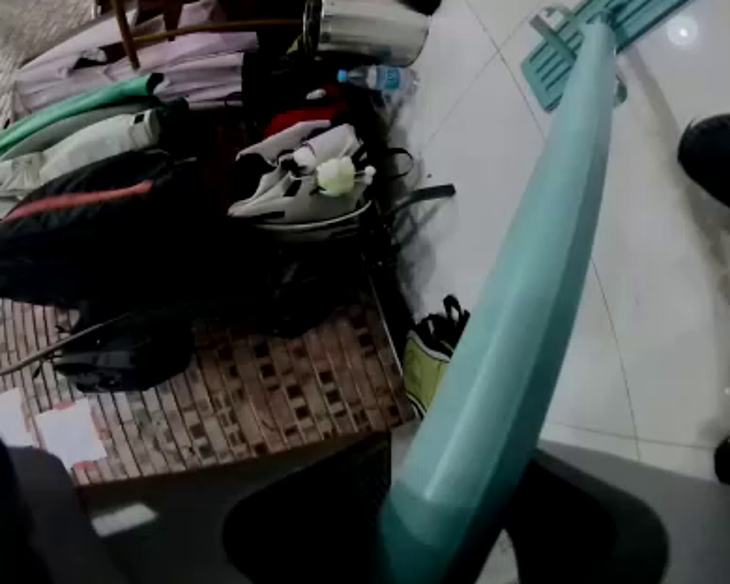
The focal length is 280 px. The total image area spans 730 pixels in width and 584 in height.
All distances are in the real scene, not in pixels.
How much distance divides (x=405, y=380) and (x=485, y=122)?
2.557 ft

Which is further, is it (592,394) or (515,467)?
(592,394)

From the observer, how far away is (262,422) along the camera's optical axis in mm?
906

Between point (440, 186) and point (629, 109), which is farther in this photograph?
point (440, 186)

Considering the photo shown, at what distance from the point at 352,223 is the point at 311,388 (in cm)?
56.3

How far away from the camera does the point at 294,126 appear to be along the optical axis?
2.304 ft

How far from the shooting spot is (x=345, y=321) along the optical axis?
1030 millimetres

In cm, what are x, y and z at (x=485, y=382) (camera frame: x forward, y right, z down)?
(7.2, 3.3, 2.6)

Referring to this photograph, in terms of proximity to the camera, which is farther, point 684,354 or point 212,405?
point 212,405

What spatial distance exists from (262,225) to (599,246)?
74.1 cm

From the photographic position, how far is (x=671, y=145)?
20.1 cm

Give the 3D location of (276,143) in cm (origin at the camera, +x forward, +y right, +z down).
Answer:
(70.6, -24.3, -38.1)

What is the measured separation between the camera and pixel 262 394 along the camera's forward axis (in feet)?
3.031

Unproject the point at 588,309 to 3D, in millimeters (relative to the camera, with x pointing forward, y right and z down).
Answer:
(373, 367, 29)

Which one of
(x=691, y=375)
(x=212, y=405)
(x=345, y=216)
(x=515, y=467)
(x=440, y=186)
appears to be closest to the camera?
(x=515, y=467)

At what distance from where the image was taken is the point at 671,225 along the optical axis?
0.226 meters

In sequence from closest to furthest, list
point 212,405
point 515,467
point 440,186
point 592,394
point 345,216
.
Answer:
point 515,467
point 592,394
point 440,186
point 345,216
point 212,405

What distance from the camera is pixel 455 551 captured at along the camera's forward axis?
57mm

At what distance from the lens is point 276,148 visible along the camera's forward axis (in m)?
0.711

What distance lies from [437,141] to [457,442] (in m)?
0.751

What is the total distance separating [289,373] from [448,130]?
0.871 m

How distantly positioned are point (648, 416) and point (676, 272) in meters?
0.244

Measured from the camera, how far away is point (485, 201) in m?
0.560
